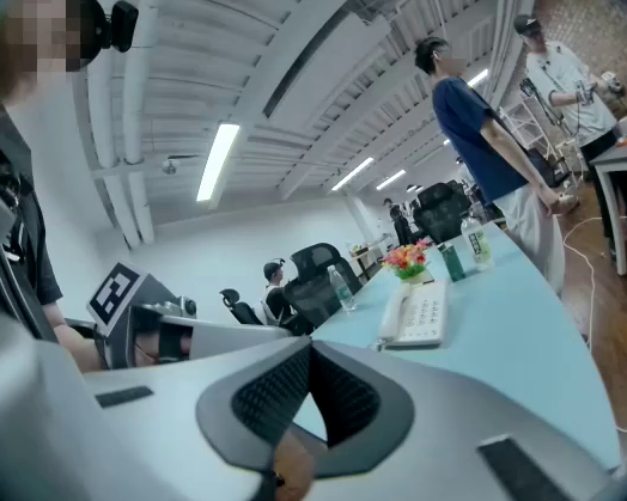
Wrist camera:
(1) What's the camera's distance to pixel (349, 153)?
a) 3.8 metres b) 1.9 metres
Solution: a
(2) Work out how far the phone at pixel (420, 313) is from the camera's viewpoint.
a) 0.4 metres b) 0.6 metres c) 1.1 metres d) 1.7 metres
Solution: a
(3) Calculate the distance from the phone at pixel (420, 313) to pixel (158, 205).
a) 3.5 metres b) 12.3 metres c) 5.3 metres d) 8.1 metres
Solution: a
(4) I want to know how far pixel (326, 140) is from the camera.
a) 1.4 metres b) 2.8 metres c) 0.7 metres
Solution: b
(5) Along the viewing direction, how far away is pixel (250, 309)?
a) 1.7 metres b) 1.1 metres
Solution: a
(6) Pixel (353, 234) and pixel (158, 205): which is further from the camera?
a) pixel (158, 205) b) pixel (353, 234)
Solution: b
(7) which is deeper pixel (202, 300) or pixel (262, 197)
a) pixel (202, 300) b) pixel (262, 197)
Solution: b
